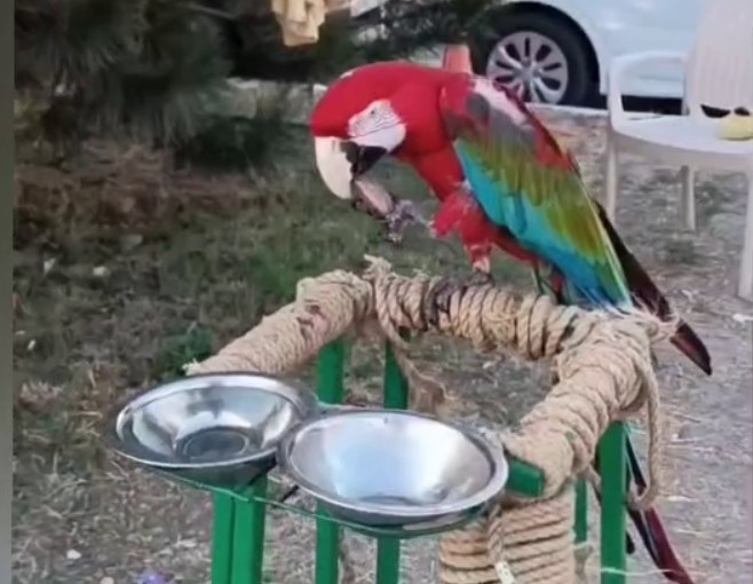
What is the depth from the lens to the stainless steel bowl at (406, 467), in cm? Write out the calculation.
Opposite edges: (279, 462), (507, 462)
Real size across the line of sight ≈ 22.0 cm
Size in pixels = 507 − 279 = 228 px
Focal length ≈ 1960 px
Distance from the camera = focal length × real size ÷ size in pixels = 1960 × 22.0 ÷ 228 = 189.1 cm
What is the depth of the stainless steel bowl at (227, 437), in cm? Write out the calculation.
Opposite edges: (116, 415), (314, 414)
Real size across the line of sight ≈ 19.7 cm
Size in pixels = √((314 − 116)² + (415 − 414)²) = 198 px
Distance from the camera = focal length × real size ÷ size in pixels = 1960 × 19.7 ÷ 198 = 195.0 cm
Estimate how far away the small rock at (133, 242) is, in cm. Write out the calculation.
Opposite edges: (120, 240), (143, 240)
Real size across the line of sight ≈ 3.0 cm
Size in pixels = 143 − 120 = 23 px
Distance from the camera = focal length × real size ÷ size in pixels = 1960 × 3.0 ÷ 23 = 255.7 cm
